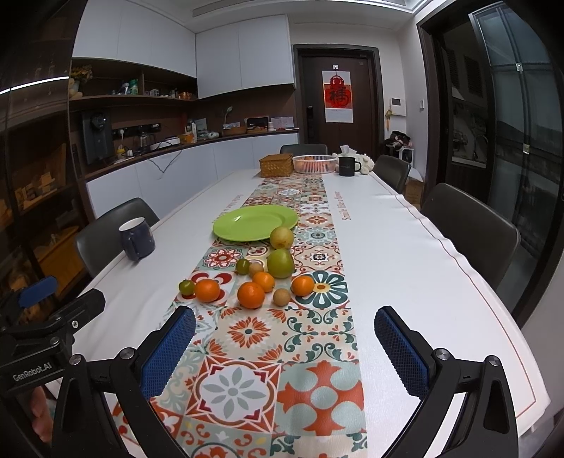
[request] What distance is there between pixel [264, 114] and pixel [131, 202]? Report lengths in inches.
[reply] 77.5 inches.
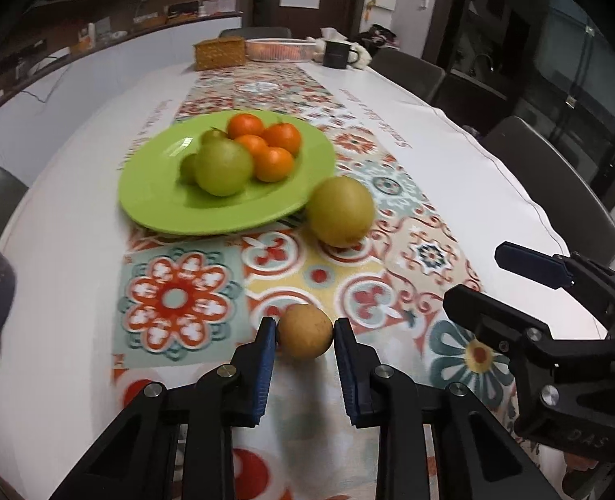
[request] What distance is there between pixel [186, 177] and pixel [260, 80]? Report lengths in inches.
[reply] 16.7 inches.
